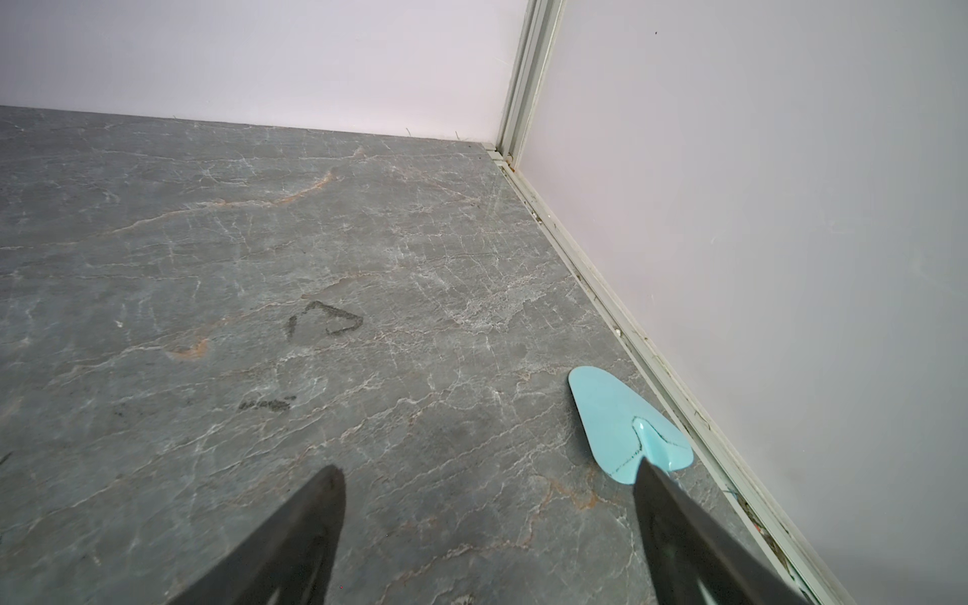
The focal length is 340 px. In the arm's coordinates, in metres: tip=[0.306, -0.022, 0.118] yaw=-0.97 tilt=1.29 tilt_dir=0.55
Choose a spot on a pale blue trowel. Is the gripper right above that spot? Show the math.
Pale blue trowel: pixel (630, 431)
Spot straight below the gripper: (442, 570)
Gap right in the picture ≈ 0.109 m
Gap up in the picture ≈ 0.064 m
Picture right, in the arm's axes = (cos(yaw), sin(yaw)) = (cos(-0.97), sin(-0.97)) = (0.565, -0.825)
Picture up, in the arm's axes = (-sin(yaw), cos(yaw)) = (0.825, 0.565)
Move = gap right × picture right + gap up × picture up = 0.109 × (0.565, -0.825) + 0.064 × (0.825, 0.565) = (0.114, -0.054) m
Goal = tip + move = (0.306, -0.022) + (0.114, -0.054) = (0.420, -0.076) m
Length of the move = √(0.114² + (-0.054)²) = 0.126 m
Lined up (within 0.02 m)? 0.126 ≥ 0.02, so no
